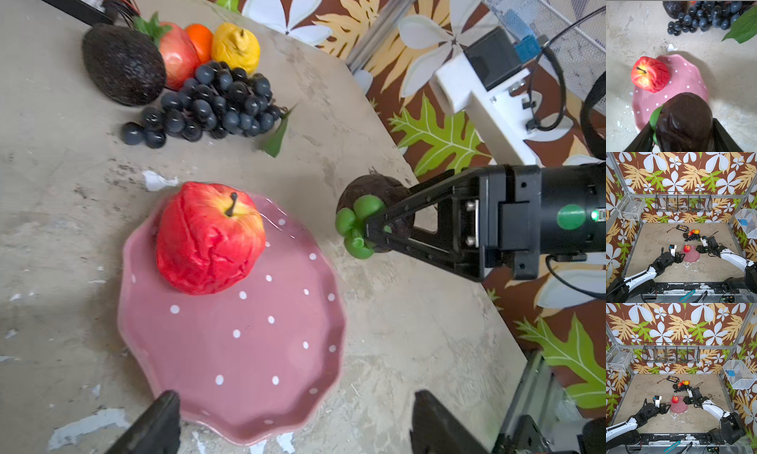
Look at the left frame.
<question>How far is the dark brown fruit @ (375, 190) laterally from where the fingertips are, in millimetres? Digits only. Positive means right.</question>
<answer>+62</answer>
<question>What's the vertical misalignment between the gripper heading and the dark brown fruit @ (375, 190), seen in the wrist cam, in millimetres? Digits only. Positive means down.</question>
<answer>-9</answer>
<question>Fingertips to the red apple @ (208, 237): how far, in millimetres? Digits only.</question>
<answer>118</answer>
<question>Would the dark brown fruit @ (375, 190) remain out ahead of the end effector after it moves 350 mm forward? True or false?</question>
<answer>False</answer>
